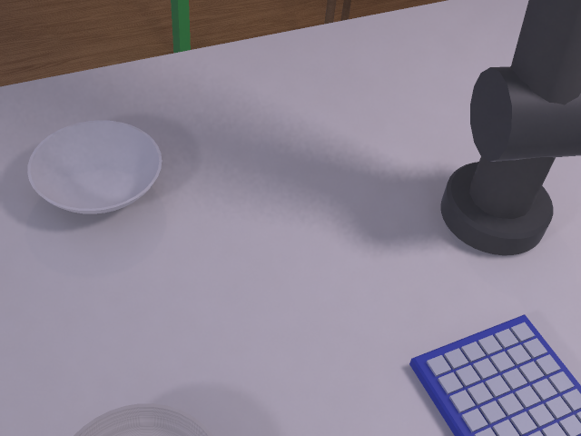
| the bowl at (94, 166) z distance from camera | 789 mm. |
| the point at (516, 88) z distance from camera | 630 mm. |
| the point at (269, 384) z distance from camera | 629 mm. |
| the point at (68, 177) z distance from camera | 774 mm. |
| the point at (23, 189) z distance from camera | 763 mm. |
